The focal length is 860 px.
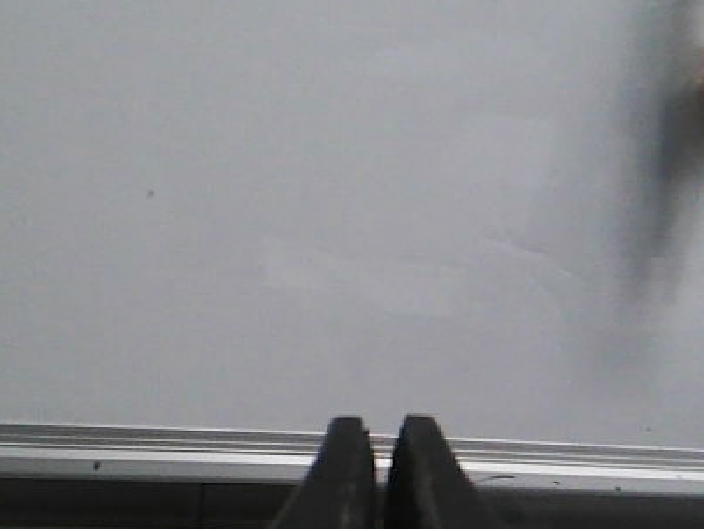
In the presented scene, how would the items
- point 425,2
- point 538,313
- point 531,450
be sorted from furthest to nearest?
point 531,450 > point 538,313 > point 425,2

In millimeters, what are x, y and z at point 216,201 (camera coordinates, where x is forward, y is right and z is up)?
(271, -42, 20)

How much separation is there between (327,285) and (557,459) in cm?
11.3

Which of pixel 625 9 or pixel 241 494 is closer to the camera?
pixel 625 9

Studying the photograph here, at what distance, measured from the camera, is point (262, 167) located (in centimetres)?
26.8

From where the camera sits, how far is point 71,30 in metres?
0.246

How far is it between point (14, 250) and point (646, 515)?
253 mm

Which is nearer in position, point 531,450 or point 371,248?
point 371,248

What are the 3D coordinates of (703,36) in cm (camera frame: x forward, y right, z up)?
(26.7, 11.0, 7.2)

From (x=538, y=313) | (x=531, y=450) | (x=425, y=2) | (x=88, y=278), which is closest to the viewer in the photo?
(x=425, y=2)

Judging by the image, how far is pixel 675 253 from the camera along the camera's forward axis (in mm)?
296

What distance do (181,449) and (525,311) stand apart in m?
0.128

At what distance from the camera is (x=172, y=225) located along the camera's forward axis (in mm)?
272

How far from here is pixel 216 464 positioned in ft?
1.001

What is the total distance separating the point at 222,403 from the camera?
0.299 metres

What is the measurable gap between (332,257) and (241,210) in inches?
1.32

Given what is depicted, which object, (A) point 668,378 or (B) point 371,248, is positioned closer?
(B) point 371,248

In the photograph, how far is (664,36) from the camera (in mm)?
266

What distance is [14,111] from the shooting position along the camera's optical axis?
0.831 feet

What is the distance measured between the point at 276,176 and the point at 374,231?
0.120 ft

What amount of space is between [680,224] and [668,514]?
12.4 centimetres

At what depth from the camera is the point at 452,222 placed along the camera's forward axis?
282 millimetres

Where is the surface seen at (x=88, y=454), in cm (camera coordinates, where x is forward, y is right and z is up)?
(29.8, -8.8, -6.3)
